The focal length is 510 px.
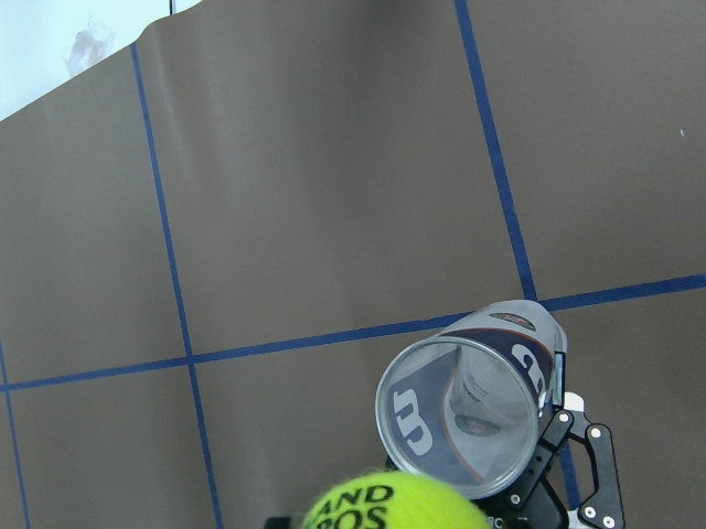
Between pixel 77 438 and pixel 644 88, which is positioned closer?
pixel 644 88

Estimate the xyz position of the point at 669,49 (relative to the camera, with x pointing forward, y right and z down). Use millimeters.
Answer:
(376, 235, -159)

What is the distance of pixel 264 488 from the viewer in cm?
57.1

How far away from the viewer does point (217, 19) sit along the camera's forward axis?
571mm

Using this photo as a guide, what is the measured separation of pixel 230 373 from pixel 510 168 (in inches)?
14.91

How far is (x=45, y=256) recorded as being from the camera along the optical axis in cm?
73.7

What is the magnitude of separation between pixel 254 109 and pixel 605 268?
1.257 feet

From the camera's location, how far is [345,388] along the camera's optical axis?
51.7 centimetres

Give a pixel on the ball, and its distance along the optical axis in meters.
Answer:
(396, 501), 0.121 meters

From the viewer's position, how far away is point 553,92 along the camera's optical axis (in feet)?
1.36

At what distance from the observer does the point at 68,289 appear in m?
0.72

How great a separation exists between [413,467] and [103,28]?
84.6 cm

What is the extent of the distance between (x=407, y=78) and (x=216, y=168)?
0.796ft

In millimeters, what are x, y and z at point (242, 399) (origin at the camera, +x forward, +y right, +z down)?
(581, -127, 156)

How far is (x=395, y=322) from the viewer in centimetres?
48.9

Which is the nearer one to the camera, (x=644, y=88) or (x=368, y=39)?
(x=644, y=88)

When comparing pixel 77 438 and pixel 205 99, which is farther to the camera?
pixel 77 438

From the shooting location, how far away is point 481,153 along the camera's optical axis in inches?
17.47
